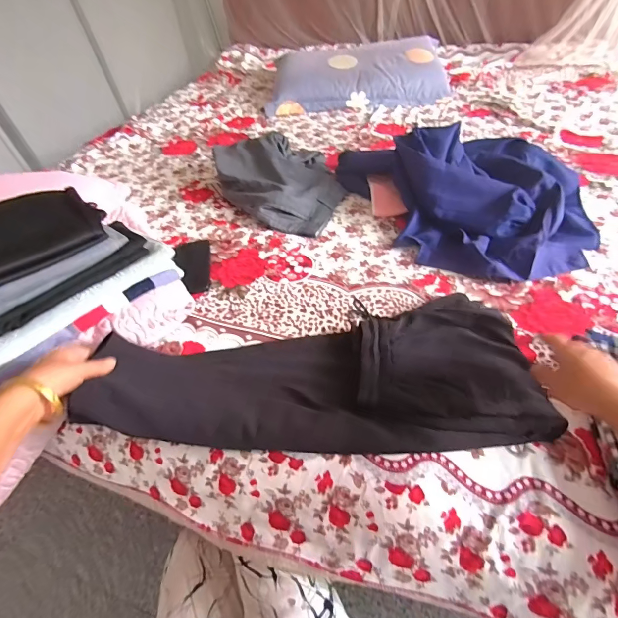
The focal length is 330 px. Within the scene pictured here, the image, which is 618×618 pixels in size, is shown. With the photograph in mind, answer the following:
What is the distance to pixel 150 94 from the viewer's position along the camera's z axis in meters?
1.667

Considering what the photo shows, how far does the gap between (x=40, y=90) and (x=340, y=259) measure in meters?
1.428

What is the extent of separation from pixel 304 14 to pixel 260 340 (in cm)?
166.4

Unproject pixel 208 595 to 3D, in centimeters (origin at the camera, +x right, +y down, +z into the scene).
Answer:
(-13.2, 37.7, 43.9)

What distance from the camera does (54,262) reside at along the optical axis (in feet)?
1.507

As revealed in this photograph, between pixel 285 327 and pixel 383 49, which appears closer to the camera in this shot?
pixel 285 327

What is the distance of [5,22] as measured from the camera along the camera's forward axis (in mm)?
1127

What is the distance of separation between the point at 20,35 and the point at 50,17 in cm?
14.7

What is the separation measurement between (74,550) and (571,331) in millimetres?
1147

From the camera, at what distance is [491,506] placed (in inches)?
14.87

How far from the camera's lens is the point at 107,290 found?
1.697ft

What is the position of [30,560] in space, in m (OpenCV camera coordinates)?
(-0.652, 0.591, 0.782)

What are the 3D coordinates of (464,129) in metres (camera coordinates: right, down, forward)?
(0.494, -0.571, 1.062)

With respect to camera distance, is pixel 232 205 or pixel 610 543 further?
pixel 232 205

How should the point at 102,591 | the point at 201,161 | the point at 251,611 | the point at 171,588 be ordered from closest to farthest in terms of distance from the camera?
the point at 251,611, the point at 171,588, the point at 102,591, the point at 201,161

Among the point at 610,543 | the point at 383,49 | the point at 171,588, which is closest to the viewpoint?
the point at 610,543

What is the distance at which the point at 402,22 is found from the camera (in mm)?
1415

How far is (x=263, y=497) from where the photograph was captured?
0.416 m

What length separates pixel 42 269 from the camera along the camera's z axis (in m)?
0.452

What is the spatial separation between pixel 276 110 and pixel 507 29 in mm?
989

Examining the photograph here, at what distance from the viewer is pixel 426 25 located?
4.573 ft

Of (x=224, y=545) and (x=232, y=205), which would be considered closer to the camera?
(x=224, y=545)

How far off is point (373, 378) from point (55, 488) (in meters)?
0.939
